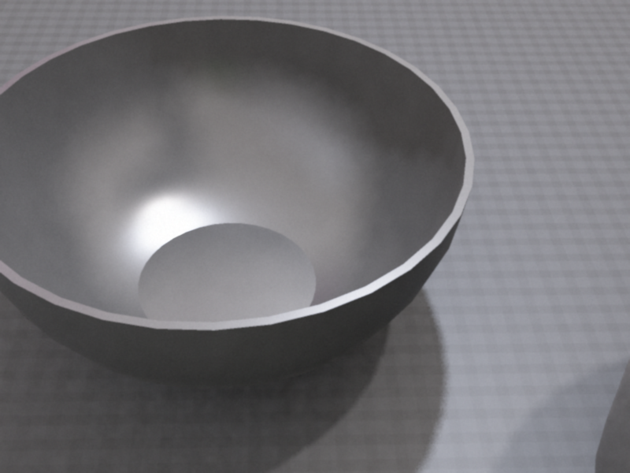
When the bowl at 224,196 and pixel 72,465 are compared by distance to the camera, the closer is pixel 72,465.
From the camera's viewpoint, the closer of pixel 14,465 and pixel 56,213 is pixel 14,465.
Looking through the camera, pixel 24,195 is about 341 mm away.
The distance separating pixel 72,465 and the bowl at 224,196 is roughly 146 mm.
